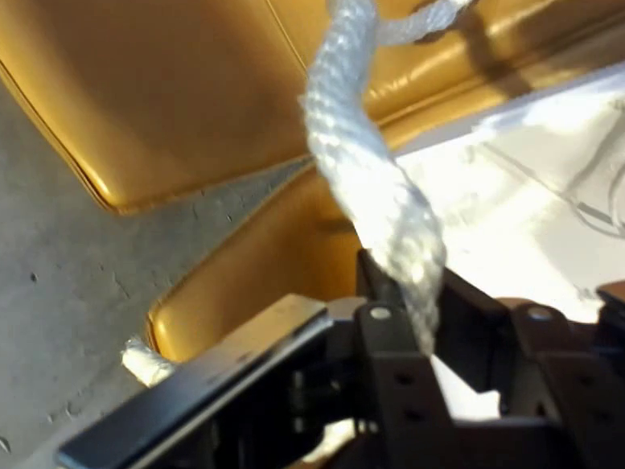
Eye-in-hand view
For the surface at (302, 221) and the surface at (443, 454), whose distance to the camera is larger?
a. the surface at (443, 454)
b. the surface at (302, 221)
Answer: b
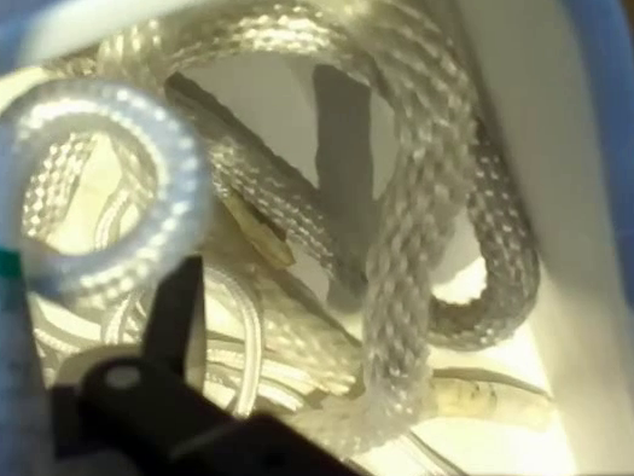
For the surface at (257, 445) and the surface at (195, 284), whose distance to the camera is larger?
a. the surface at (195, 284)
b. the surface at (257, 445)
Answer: a
